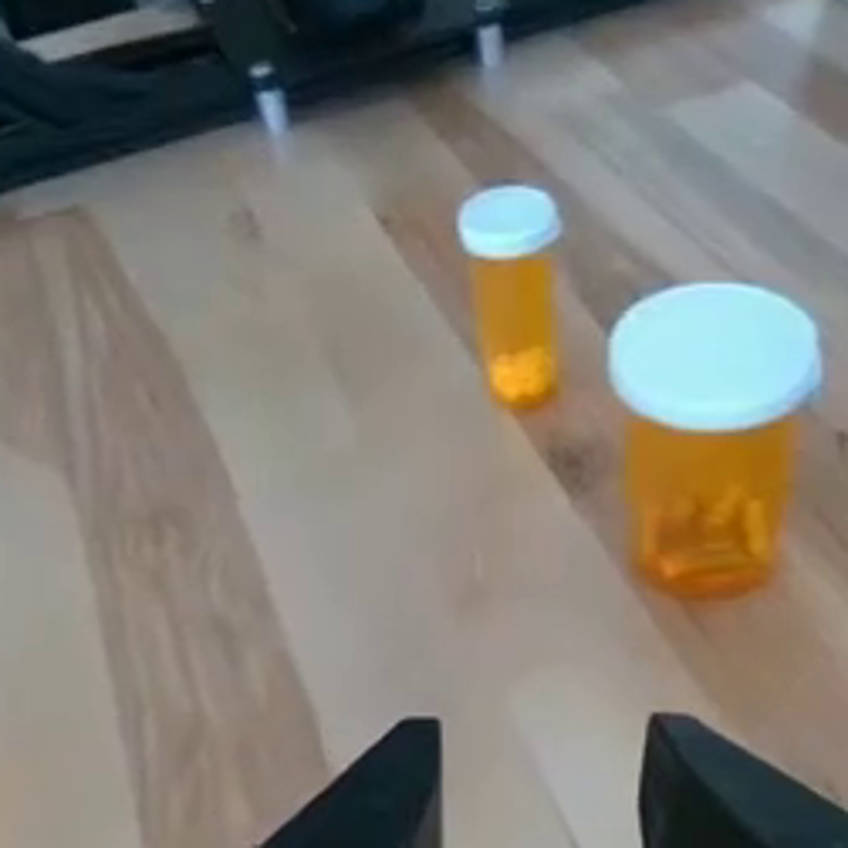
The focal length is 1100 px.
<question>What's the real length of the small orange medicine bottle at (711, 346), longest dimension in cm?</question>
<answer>7.5 cm.</answer>
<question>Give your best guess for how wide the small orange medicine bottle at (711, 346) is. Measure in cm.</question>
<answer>3.7 cm.</answer>
